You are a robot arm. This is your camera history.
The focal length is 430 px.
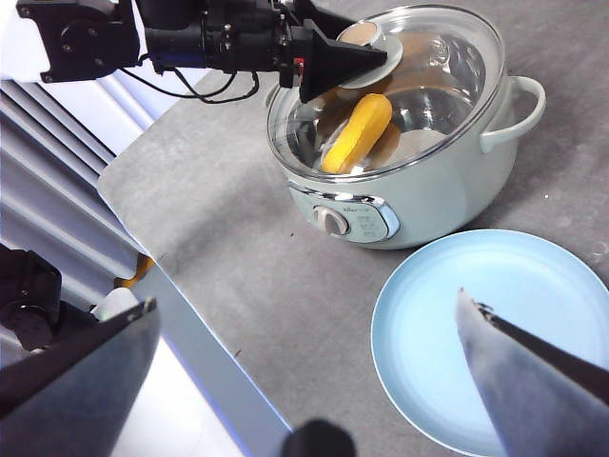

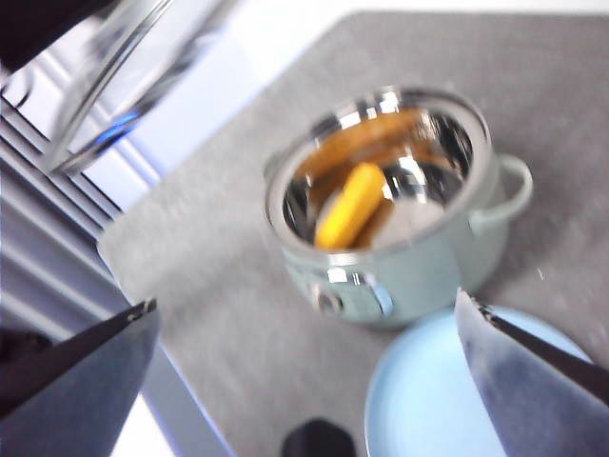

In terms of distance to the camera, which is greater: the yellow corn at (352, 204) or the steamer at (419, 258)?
yellow corn
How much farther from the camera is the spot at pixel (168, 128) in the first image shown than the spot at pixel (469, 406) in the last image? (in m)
0.448
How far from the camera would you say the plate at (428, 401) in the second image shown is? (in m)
0.396
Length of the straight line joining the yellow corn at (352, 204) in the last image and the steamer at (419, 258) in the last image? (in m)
0.135
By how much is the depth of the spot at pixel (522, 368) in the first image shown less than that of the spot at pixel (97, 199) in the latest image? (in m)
1.359
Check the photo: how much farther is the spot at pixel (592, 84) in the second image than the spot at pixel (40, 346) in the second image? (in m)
0.100
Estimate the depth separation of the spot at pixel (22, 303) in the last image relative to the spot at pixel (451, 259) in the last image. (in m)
1.060
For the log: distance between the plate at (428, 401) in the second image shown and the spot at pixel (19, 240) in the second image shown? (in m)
1.432
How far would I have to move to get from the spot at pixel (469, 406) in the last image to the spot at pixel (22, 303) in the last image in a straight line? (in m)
1.539
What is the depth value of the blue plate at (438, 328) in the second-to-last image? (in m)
0.402
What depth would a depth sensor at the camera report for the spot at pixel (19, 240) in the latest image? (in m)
1.373
